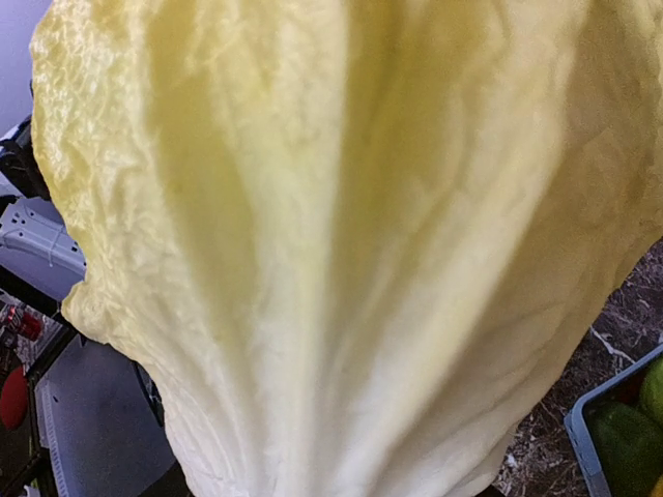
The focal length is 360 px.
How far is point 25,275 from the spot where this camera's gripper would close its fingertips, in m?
0.741

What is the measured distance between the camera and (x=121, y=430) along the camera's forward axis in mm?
468

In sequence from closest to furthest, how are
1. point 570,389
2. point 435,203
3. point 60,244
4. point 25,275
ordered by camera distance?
point 435,203 → point 570,389 → point 60,244 → point 25,275

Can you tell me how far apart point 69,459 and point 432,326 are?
2.480 feet

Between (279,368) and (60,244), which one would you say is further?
(60,244)

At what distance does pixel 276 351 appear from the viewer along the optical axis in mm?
52

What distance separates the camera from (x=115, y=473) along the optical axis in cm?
6.0

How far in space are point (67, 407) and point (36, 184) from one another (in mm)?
561

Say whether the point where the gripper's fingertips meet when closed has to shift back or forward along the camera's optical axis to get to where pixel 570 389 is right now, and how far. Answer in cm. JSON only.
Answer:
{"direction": "forward", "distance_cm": 19.1}

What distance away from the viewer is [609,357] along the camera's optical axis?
27.9cm

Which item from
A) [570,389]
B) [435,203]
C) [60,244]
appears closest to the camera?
[435,203]

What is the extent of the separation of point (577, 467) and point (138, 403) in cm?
60.2

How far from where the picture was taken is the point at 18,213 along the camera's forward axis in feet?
1.213

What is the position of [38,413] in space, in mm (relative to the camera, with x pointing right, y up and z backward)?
(-650, -377, -572)

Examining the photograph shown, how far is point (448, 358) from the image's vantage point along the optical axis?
5.0cm

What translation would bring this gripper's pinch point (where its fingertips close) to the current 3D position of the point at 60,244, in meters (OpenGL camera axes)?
(-0.361, 0.058, -0.305)

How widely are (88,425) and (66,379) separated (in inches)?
6.02

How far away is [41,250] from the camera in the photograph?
1.253ft

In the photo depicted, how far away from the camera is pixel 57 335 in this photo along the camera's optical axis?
677 mm

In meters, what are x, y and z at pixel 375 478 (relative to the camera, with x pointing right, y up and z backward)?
(0.010, -0.041, -0.054)

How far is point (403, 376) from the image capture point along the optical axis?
0.170ft

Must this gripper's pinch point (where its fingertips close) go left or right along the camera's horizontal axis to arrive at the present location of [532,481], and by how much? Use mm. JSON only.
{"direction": "right", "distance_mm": 47}

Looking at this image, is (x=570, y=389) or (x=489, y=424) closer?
(x=489, y=424)

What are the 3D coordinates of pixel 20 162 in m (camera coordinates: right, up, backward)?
(-0.252, 0.073, -0.215)

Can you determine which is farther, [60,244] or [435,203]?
[60,244]

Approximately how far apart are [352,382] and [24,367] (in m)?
1.070

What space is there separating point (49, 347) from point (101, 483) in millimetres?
896
